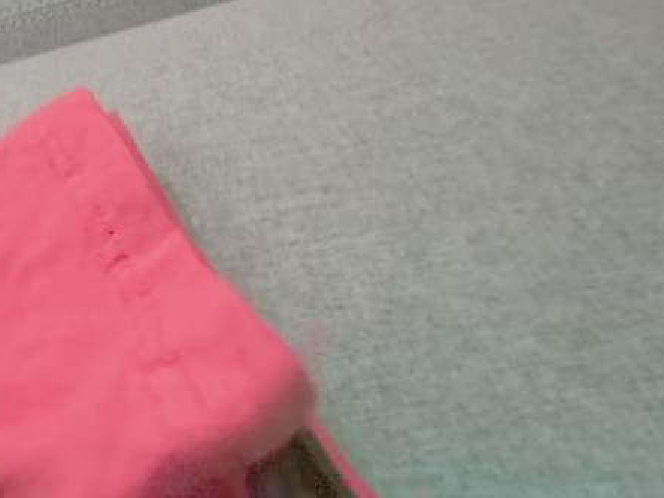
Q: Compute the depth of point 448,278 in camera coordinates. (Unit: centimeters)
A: around 14.6 centimeters
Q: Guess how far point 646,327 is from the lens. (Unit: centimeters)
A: around 13.6 centimeters
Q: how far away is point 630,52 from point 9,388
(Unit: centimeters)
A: around 16.6 centimeters
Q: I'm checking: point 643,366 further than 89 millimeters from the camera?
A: yes
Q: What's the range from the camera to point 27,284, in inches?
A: around 5.4 inches
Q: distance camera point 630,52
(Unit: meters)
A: around 0.208 meters
